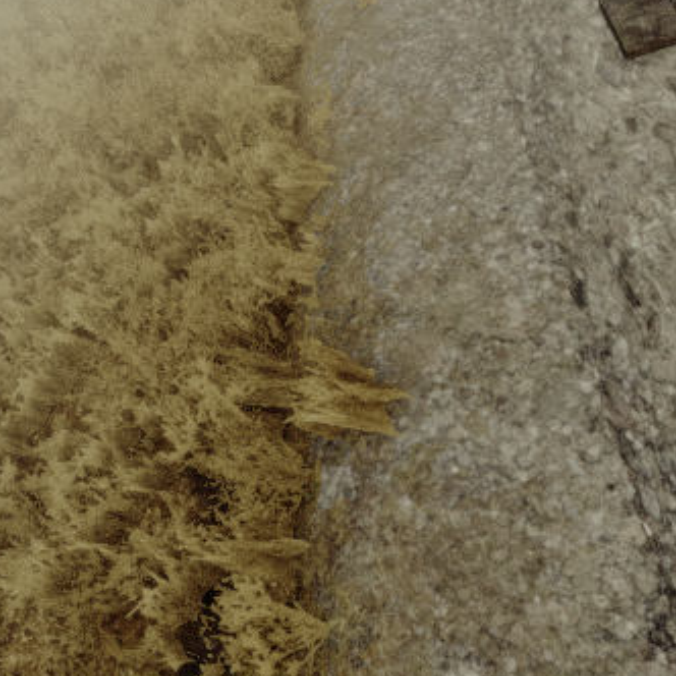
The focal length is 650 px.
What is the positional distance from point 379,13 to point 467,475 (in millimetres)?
3349

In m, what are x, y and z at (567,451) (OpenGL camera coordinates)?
(0.86, -0.41, -2.59)

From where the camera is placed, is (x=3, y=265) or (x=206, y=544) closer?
(x=206, y=544)

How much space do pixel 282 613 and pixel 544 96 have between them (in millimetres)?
2792

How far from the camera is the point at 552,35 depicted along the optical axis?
3494 millimetres

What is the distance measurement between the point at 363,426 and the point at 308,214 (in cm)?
174

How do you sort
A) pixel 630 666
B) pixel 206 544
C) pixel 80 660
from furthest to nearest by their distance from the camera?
pixel 80 660 > pixel 206 544 > pixel 630 666

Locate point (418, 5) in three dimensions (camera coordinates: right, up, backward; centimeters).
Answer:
(55, 230, -428)

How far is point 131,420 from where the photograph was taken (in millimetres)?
3937

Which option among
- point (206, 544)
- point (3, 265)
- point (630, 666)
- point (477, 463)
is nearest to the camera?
point (630, 666)

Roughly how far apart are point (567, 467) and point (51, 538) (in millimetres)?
2515

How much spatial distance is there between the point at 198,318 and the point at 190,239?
3.95ft

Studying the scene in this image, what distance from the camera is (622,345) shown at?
104 inches

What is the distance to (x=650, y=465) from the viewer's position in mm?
2425

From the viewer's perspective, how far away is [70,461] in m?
3.67

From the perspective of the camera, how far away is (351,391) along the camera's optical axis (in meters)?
2.65

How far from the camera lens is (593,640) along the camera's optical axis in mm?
2295

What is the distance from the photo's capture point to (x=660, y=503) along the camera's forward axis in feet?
7.76

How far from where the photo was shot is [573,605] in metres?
2.36

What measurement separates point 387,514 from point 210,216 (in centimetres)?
251

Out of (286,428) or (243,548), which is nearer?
(243,548)

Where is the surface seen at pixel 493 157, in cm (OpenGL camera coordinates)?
(82, 97, -340)
